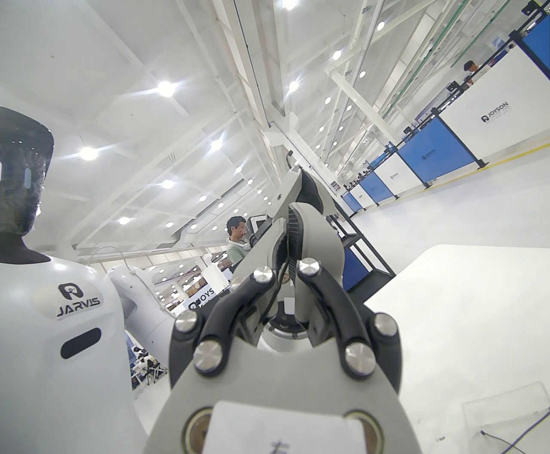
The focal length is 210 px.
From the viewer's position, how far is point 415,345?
0.408m

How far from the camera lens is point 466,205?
2.480 metres

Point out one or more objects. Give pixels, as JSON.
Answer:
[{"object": "strap", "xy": [289, 155]}]

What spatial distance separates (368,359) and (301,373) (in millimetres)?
20

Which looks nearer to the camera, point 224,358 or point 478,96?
point 224,358

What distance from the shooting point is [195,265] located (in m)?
6.426

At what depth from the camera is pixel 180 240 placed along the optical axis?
641.7cm

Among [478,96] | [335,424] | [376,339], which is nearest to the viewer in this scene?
[335,424]

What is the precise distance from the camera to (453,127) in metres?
2.989

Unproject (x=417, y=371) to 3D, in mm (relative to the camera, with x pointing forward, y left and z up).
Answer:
(356, -260, -273)

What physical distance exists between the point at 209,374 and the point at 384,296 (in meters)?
0.725

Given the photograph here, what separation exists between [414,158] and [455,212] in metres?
1.556

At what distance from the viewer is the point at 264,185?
716.6 centimetres

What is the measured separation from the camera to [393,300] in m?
0.601

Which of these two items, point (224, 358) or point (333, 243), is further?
point (333, 243)

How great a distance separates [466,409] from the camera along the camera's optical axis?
248 mm

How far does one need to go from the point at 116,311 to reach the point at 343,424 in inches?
17.77

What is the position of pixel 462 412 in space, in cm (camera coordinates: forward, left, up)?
(24.8, -25.5, -26.0)
